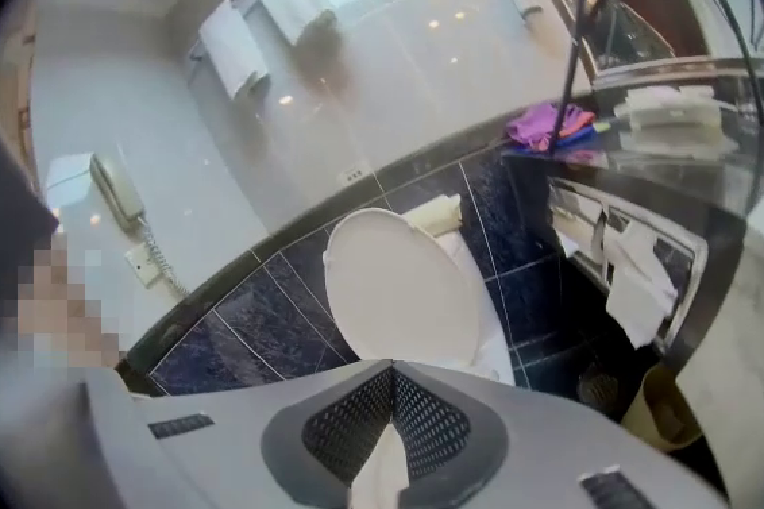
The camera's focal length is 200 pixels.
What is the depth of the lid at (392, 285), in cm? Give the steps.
Physical span ≈ 34.5 cm
Endpoints: (326, 281), (474, 292)
Apparent span = √((474 - 326)² + (292 - 281)²) = 148 px
Distance from the camera = focal length · physical span / apparent span = 200 · 34.5 / 148 = 46.6 cm
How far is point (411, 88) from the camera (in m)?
0.429
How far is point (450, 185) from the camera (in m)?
0.540
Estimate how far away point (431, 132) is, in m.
0.479
